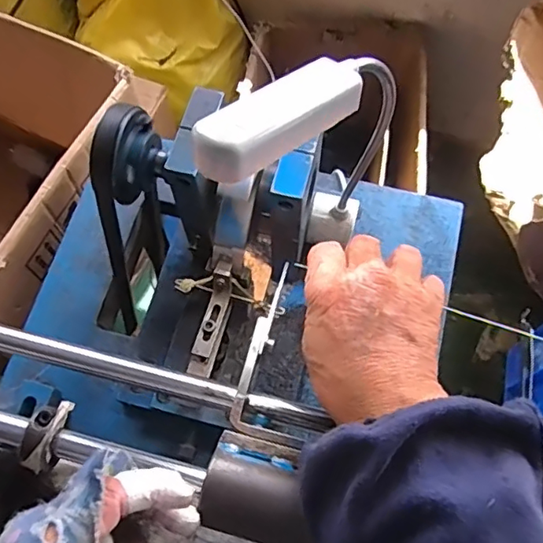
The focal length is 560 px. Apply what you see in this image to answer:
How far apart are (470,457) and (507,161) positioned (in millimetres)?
601

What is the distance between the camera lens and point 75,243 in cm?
47.0

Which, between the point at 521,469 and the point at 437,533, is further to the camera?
the point at 521,469

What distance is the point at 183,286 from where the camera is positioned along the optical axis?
0.372m

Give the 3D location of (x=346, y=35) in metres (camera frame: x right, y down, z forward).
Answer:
(0.141, -0.443, 1.060)

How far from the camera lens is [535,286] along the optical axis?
725 mm

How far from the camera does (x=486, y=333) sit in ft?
3.528

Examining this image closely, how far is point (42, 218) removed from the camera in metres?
0.536

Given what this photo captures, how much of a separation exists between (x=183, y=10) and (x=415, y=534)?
0.982 metres

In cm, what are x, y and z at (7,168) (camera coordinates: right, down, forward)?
(-40.3, -15.6, 84.7)

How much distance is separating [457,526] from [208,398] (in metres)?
0.152

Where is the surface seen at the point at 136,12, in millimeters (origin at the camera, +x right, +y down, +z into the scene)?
(-239, -457, 992)

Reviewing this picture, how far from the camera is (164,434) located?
1.288 feet

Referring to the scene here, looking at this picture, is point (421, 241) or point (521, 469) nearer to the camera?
point (521, 469)

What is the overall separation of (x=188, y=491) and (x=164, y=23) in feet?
3.104

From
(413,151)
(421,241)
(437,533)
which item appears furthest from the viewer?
(413,151)

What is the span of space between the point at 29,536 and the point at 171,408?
0.166 metres

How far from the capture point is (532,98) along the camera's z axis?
2.654ft

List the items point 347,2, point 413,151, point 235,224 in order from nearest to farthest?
point 235,224
point 413,151
point 347,2

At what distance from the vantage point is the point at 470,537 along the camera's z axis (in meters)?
0.221

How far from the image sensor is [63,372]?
0.430 meters

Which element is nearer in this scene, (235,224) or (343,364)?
(343,364)

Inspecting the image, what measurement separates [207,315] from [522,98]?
0.642 metres
